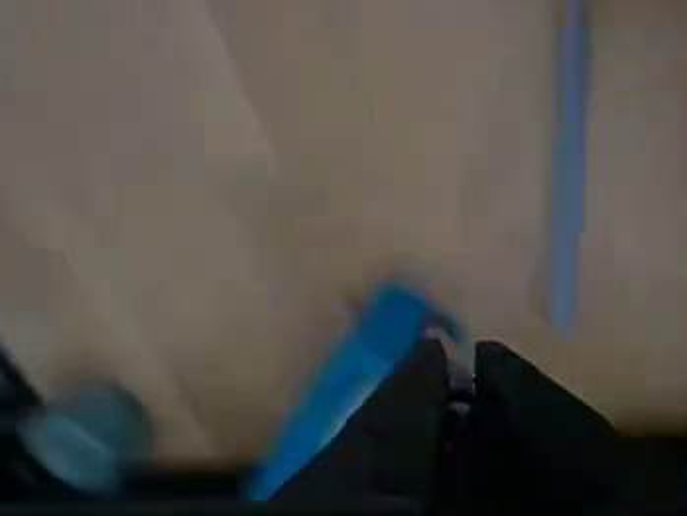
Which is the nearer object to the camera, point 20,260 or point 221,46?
point 221,46

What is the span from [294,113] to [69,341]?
0.216 m

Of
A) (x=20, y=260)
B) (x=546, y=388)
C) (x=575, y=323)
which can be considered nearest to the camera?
(x=546, y=388)

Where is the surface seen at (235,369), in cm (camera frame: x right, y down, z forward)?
(-5.7, 6.0, 35.1)

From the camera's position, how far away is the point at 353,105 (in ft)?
0.806

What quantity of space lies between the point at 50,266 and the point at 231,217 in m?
0.121

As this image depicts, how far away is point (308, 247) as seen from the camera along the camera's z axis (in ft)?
0.952

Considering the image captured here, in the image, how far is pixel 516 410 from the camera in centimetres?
7.6

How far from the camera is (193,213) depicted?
11.82 inches

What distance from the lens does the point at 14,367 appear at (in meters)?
0.417

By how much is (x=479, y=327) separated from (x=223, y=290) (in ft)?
0.415

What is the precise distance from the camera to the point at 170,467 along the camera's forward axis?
1.380ft

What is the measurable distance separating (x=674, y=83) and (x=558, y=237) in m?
0.071

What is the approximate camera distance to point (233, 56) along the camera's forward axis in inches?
9.87

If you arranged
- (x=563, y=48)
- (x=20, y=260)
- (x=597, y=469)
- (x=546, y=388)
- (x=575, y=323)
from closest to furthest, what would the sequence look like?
(x=597, y=469) → (x=546, y=388) → (x=563, y=48) → (x=575, y=323) → (x=20, y=260)

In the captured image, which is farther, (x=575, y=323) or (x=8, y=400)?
(x=8, y=400)

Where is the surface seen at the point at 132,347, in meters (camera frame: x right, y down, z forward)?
(-0.117, 0.050, 0.368)

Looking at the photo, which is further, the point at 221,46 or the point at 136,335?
the point at 136,335

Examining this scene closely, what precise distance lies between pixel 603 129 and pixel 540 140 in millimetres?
22

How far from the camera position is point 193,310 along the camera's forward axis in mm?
335

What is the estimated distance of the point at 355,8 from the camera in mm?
225

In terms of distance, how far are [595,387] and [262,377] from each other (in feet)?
0.559

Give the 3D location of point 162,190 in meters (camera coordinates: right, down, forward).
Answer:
(-0.082, -0.031, 0.299)
